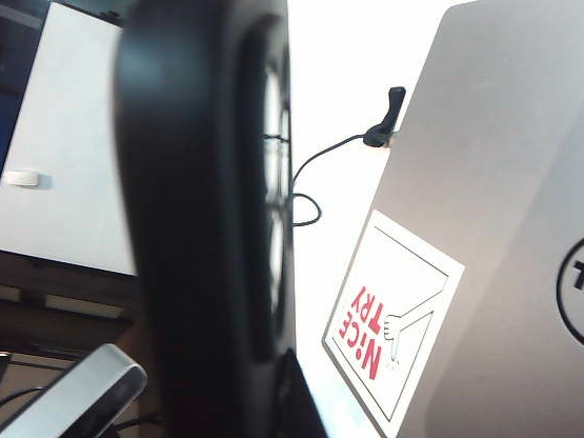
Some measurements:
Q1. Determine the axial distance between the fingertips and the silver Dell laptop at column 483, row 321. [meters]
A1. 0.076

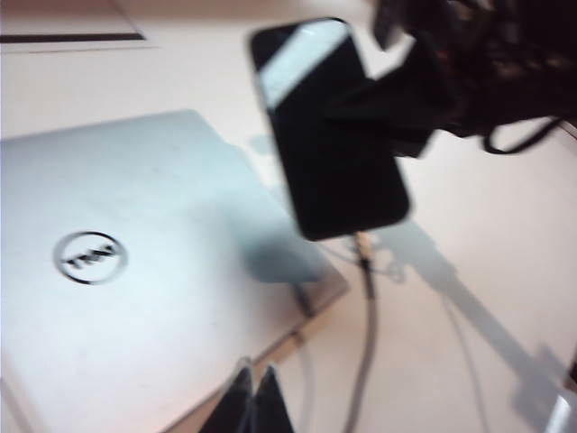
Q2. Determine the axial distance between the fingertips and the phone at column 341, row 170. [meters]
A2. 0.189

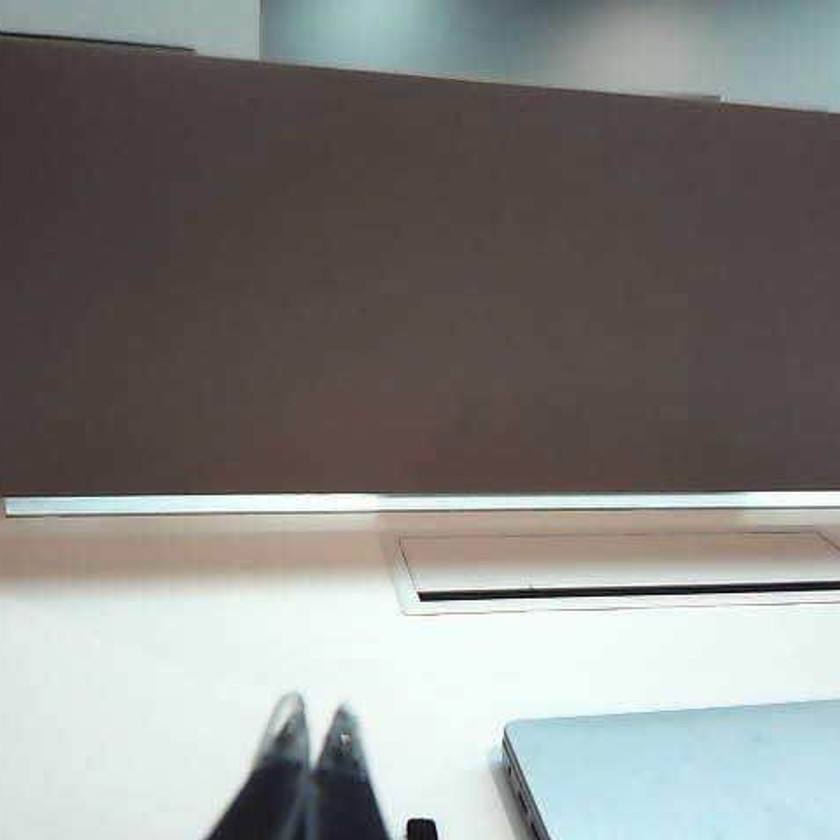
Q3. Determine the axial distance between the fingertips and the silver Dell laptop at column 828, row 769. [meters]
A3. 0.202

